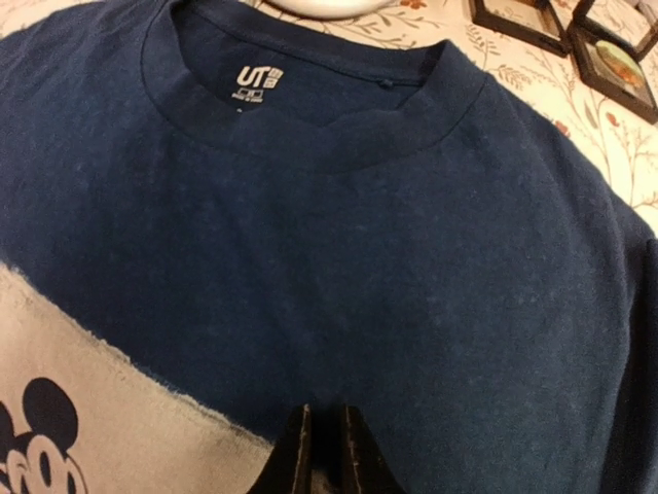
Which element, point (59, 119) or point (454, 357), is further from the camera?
point (59, 119)

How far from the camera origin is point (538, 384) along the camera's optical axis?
0.098 metres

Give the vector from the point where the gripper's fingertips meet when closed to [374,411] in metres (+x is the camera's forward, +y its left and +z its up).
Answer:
(0.002, -0.014, 0.002)

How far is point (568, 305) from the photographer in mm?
107

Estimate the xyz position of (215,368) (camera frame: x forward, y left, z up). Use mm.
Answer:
(98, 34, -38)

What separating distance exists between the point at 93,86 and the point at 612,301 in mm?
257

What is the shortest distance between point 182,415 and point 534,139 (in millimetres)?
173

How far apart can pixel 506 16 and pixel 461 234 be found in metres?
0.159

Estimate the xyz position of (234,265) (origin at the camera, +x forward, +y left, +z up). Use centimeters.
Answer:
(11.0, 2.9, -0.7)

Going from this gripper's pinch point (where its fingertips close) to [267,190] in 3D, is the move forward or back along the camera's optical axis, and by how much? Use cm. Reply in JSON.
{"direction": "forward", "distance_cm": 2.6}

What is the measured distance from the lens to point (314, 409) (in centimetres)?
9.5

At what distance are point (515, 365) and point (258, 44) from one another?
0.566 feet

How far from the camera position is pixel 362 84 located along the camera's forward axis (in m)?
0.139

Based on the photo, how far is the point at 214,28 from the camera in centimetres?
15.4

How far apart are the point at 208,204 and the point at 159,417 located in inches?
2.88

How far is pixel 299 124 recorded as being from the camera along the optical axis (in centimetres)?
13.0

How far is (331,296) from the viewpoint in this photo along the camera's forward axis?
0.353ft

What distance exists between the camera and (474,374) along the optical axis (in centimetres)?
9.9

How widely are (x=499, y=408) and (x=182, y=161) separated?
0.142 metres

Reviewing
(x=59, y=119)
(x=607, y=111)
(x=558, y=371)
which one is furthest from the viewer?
(x=607, y=111)

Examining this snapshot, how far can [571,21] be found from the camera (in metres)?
0.176

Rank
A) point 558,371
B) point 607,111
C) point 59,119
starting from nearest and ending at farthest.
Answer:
point 558,371, point 59,119, point 607,111

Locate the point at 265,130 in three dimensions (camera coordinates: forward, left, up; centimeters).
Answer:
(12.9, 2.3, 4.3)

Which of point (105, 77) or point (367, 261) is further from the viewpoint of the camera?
point (105, 77)

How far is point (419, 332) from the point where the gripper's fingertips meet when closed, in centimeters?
3.9

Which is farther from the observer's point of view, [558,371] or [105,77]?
[105,77]

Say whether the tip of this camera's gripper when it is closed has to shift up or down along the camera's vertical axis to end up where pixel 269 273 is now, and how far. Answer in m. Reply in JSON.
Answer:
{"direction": "up", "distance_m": 0.042}
